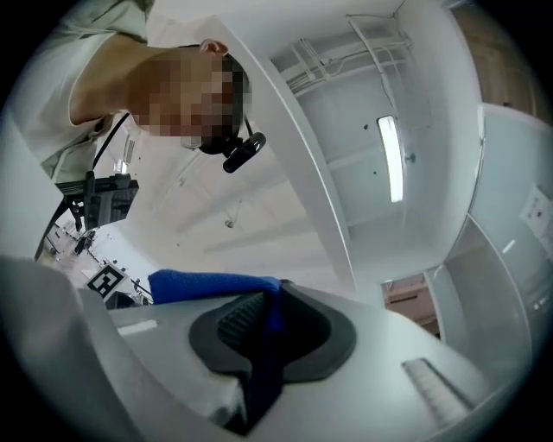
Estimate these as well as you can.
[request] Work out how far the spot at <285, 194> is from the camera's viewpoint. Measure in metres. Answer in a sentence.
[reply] The spot at <285, 194> has a depth from the camera of 2.58 m.
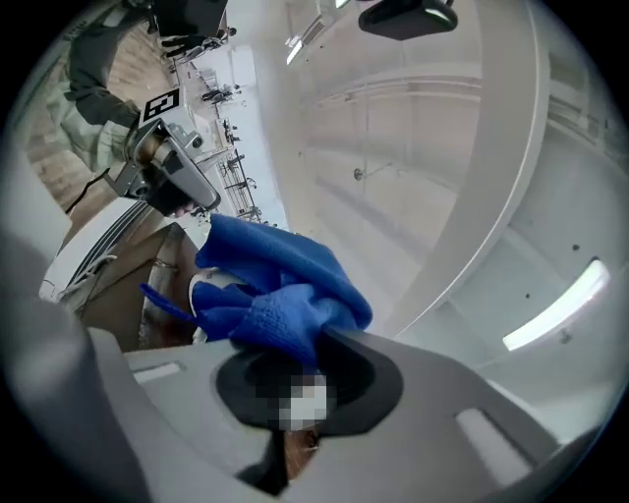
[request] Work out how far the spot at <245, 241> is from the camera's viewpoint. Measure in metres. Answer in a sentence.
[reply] The spot at <245, 241> has a depth from the camera of 0.10 m.
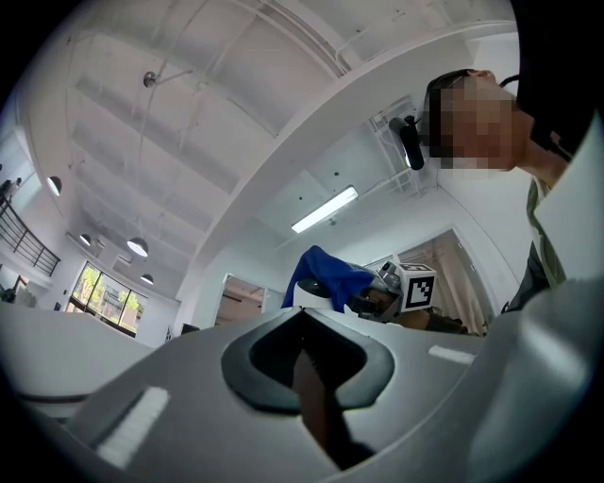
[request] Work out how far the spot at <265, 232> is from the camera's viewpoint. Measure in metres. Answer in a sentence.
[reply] The spot at <265, 232> has a depth from the camera of 3.61 m.
